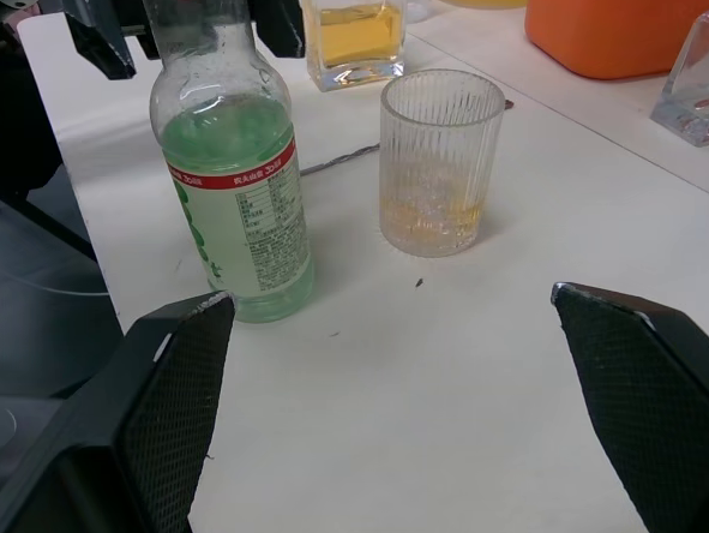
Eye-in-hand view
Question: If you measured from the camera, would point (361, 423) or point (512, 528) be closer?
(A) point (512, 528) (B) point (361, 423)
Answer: A

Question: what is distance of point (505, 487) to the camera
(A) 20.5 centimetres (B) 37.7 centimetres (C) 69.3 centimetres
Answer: A

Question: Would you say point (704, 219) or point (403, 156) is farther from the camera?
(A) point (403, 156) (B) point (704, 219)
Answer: B

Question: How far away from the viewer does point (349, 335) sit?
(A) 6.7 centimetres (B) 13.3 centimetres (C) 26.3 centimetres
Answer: C

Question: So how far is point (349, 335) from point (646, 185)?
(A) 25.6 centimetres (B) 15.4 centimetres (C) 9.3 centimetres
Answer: A

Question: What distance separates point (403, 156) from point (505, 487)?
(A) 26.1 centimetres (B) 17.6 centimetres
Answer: B

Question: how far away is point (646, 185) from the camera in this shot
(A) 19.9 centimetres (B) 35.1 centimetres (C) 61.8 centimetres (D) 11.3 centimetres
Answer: B

